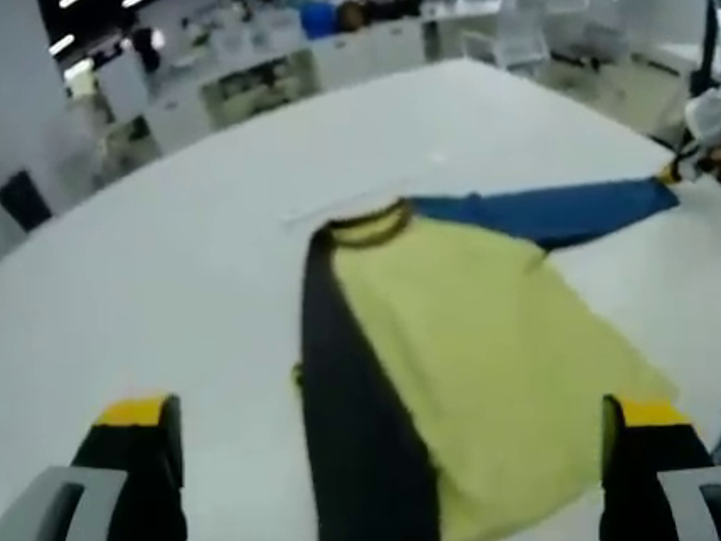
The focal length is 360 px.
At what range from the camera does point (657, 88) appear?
2429mm

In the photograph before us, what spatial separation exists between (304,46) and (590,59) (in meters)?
2.641

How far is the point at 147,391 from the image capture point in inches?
15.00

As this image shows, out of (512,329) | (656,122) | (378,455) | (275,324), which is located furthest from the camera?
(656,122)

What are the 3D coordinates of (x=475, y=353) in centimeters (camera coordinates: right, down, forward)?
(11.4, 8.3, 33.8)

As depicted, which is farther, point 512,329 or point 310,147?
point 310,147

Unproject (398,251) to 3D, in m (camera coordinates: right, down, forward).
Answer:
(0.049, -0.024, 0.459)

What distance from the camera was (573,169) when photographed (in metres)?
0.511

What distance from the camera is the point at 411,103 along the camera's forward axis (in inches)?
32.00

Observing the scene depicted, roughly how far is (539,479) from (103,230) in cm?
97.5

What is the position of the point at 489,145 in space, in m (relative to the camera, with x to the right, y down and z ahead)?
(0.238, -0.231, 0.607)

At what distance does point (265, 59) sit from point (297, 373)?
2292mm

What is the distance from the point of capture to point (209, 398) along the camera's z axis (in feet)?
1.191

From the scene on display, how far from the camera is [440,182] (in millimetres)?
553

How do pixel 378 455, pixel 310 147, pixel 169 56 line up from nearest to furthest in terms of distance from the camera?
pixel 378 455, pixel 310 147, pixel 169 56

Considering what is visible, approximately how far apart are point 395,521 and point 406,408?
0.109 m

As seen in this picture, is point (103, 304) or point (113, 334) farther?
point (103, 304)

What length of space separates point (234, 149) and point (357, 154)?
367 mm

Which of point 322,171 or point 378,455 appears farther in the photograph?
point 322,171

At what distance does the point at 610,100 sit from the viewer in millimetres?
2300

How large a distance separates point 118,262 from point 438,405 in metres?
0.650

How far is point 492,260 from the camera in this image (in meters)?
0.413

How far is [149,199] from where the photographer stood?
76.5 cm
